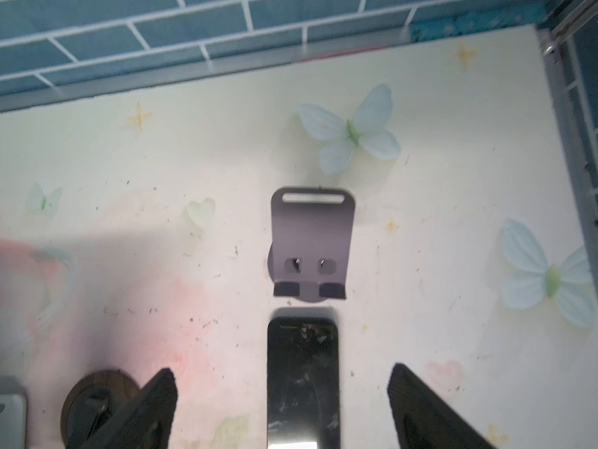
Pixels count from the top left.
<question>Distance from the jaw tips to the dark phone at pixel (303, 365) along the approach axis? Tell me briefly.</question>
<answer>Around 110 mm forward.</answer>
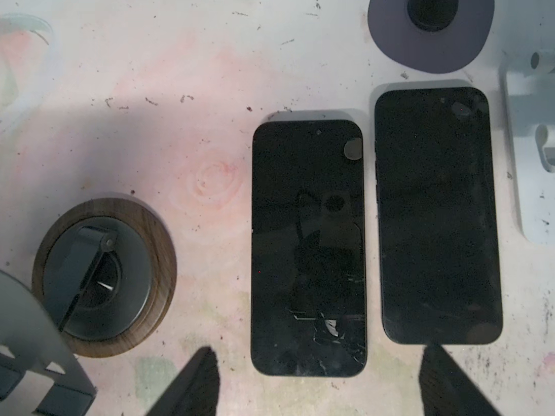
<question>Distance from the jaw tips to the phone at pixel (433, 133) along the approach axis? Tell me briefly.</question>
<answer>Around 145 mm forward.</answer>
